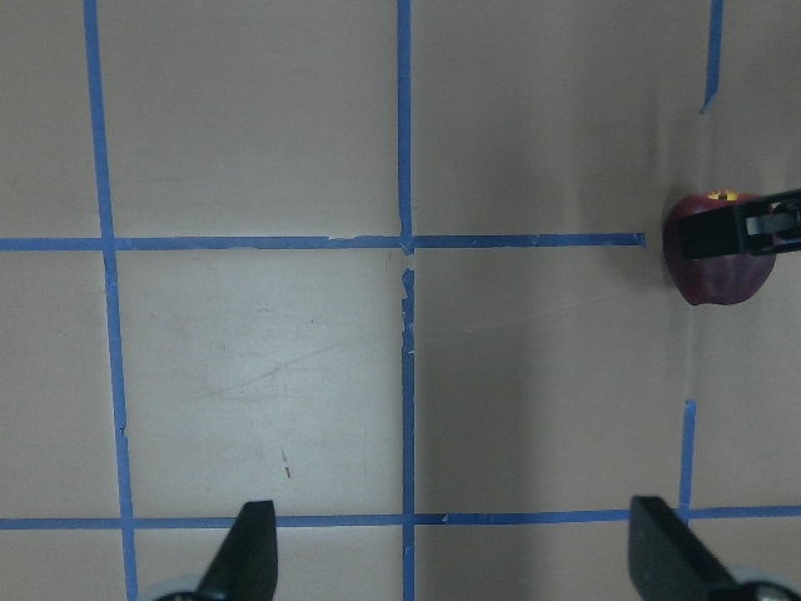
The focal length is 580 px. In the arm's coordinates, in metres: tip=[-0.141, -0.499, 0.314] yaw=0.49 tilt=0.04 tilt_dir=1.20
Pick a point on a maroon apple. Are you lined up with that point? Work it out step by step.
Maroon apple: at (716, 281)
Spot straight below the gripper: (410, 338)
Offset right in the picture ≈ 0.220 m
Offset up in the picture ≈ 0.046 m
Picture right, in the arm's axes = (cos(yaw), sin(yaw)) = (cos(0.49), sin(0.49)) = (0.882, 0.471)
Picture up, in the arm's axes = (-sin(yaw), cos(yaw)) = (-0.471, 0.882)
Move = offset right × picture right + offset up × picture up = 0.220 × (0.882, 0.471) + 0.046 × (-0.471, 0.882) = (0.172, 0.144) m
Goal = tip + move = (-0.141, -0.499) + (0.172, 0.144) = (0.031, -0.355) m
Distance to move = √(0.172² + 0.144²) = 0.224 m
Lined up (within 0.02 m)? 0.224 ≥ 0.02, so no
